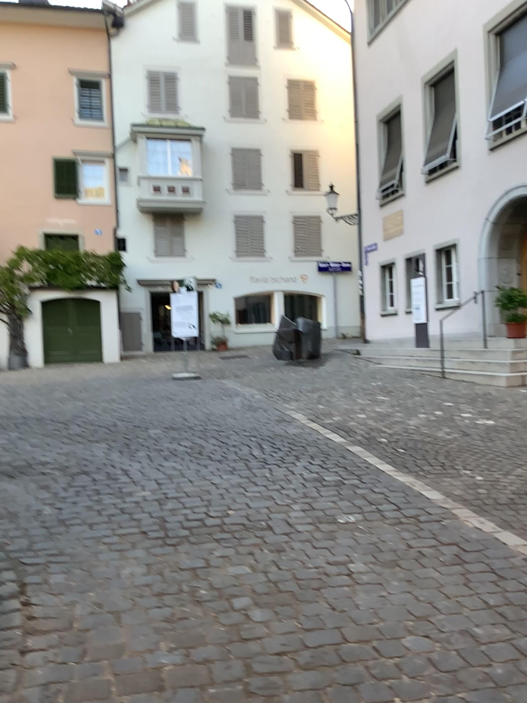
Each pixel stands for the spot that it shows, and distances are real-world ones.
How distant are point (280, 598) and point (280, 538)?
76 cm

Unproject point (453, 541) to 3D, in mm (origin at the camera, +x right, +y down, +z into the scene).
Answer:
(1121, 1159, 3432)

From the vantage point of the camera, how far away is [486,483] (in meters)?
4.54

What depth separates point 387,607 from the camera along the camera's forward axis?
264 cm

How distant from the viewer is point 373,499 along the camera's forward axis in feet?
13.7

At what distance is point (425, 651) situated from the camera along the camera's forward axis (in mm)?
2303

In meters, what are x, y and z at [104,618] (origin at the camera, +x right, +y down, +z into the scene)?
(-0.69, 1.19, 2.54)

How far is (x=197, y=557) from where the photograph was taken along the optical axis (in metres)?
3.19

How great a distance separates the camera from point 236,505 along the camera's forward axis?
4074mm

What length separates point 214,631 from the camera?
2.43m

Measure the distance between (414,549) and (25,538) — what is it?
7.53ft

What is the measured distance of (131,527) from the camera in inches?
144

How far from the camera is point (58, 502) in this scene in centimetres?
418

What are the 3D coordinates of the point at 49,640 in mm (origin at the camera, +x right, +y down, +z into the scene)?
(-860, 1195, 2357)
